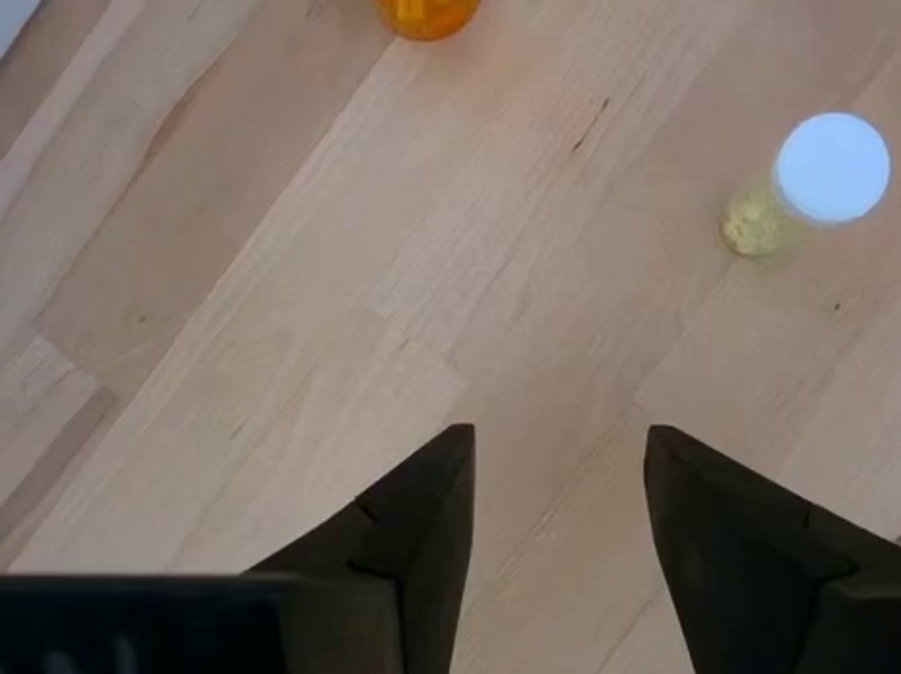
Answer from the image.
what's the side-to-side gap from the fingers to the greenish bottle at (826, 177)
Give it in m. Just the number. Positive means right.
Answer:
+0.068
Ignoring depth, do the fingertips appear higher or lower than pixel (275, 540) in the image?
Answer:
higher
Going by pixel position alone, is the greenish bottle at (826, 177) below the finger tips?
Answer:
no
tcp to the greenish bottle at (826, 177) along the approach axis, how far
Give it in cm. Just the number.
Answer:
5.9
